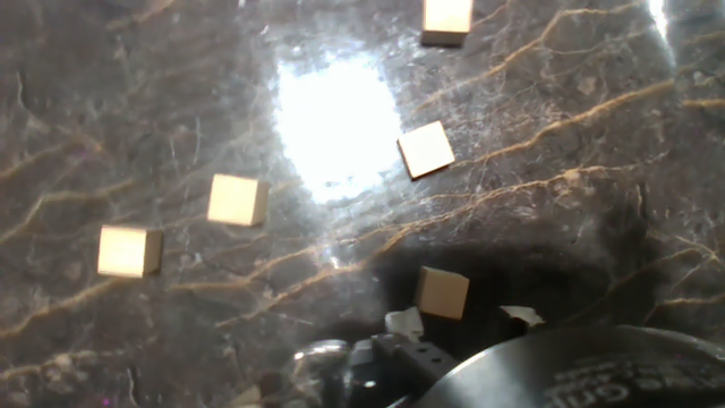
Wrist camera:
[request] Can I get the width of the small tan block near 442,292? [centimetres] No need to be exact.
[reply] 2
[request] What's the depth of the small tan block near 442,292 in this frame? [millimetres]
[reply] 229
